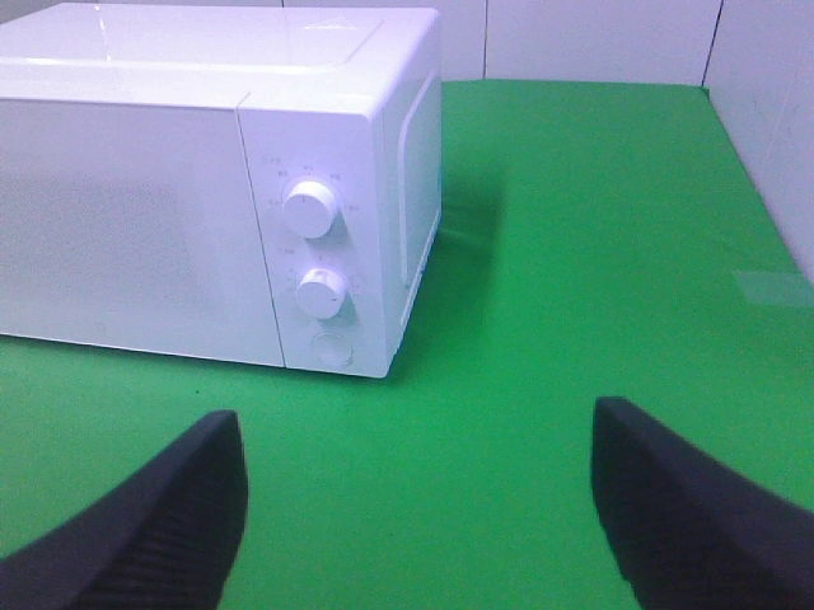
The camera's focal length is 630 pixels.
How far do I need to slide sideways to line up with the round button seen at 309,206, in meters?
0.065 m left or so.

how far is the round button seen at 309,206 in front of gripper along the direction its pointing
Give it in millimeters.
Still 329 mm.

